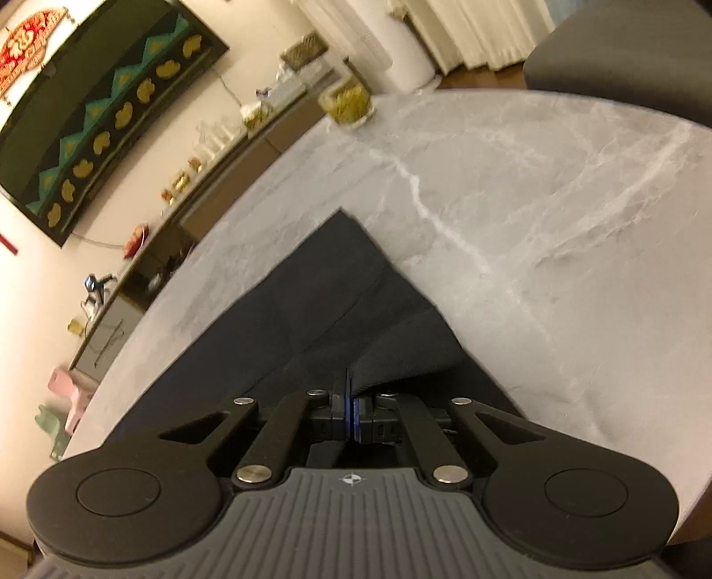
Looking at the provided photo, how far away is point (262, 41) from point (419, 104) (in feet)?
5.981

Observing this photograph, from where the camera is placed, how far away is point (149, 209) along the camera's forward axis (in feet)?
5.429

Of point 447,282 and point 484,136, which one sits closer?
point 447,282

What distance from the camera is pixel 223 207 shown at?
153.1 cm

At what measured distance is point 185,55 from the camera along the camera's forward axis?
1263 mm

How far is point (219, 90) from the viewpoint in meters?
1.537

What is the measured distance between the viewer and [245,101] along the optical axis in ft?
5.417

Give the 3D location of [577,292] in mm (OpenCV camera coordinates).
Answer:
(113, -4, 143)

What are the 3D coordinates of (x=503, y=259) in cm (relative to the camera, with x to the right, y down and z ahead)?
(8.8, -2.4, 18.3)

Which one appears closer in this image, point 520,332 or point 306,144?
point 520,332

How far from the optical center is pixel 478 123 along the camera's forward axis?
279 mm

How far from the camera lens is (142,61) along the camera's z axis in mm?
1152

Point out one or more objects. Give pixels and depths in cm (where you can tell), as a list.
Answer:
- black garment (312,307)
- grey marble table (534,201): 19.1 cm

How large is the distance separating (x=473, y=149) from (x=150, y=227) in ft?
6.500

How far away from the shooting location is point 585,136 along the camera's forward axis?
188 mm

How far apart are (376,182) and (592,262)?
0.751ft

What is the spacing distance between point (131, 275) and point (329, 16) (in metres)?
1.844
